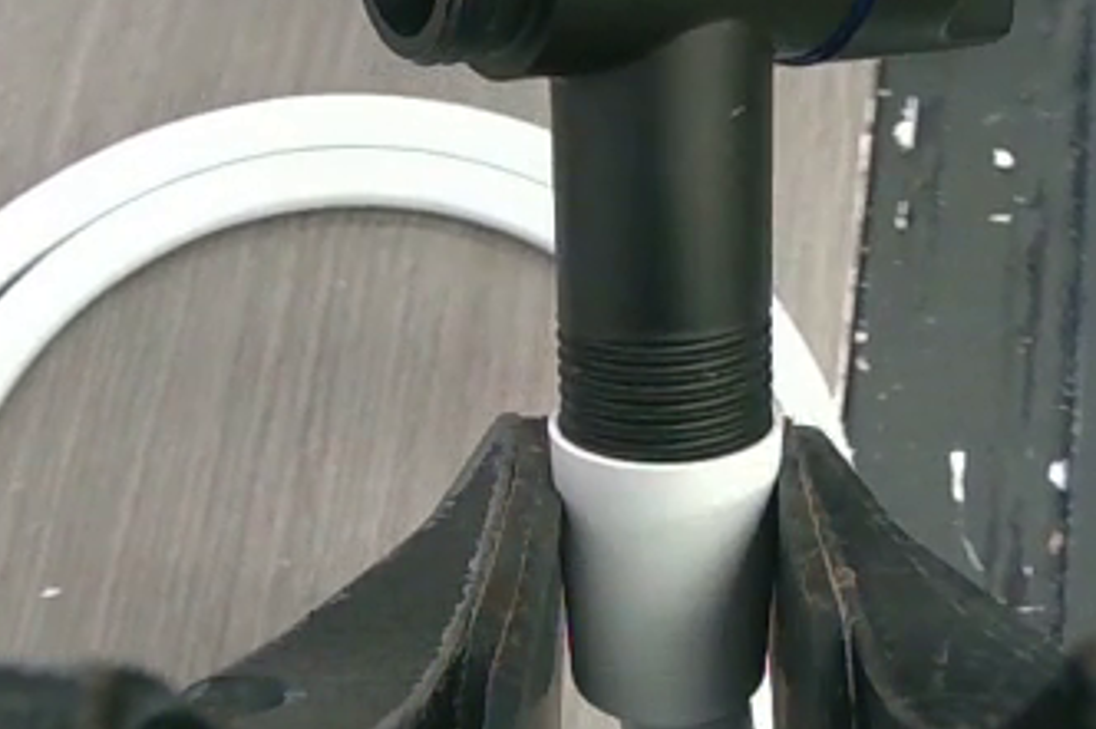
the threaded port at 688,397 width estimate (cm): 1.1
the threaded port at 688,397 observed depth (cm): 11.4
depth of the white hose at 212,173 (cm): 30.0
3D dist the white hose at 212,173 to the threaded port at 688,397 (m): 0.220
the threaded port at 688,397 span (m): 0.020
